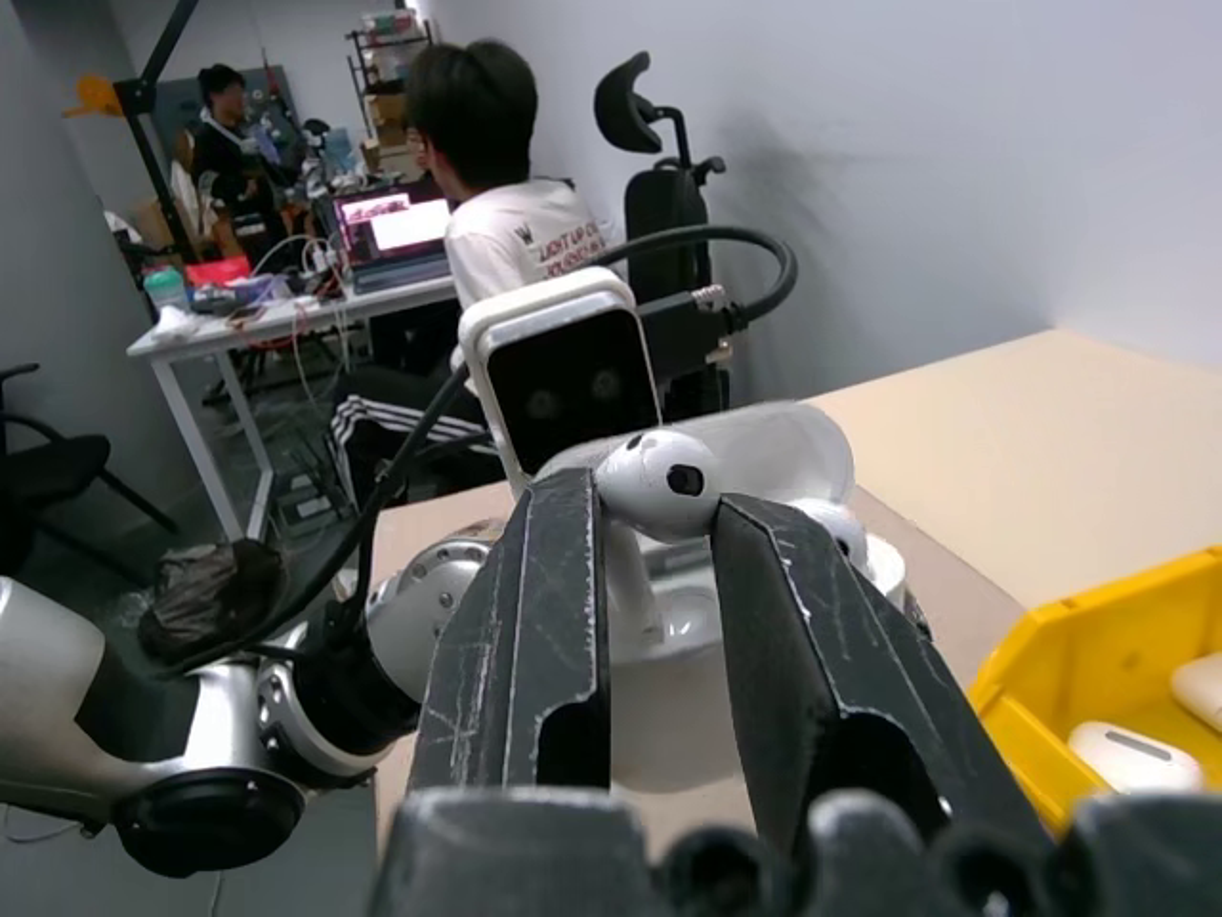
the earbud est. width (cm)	1.6
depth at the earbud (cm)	9.6
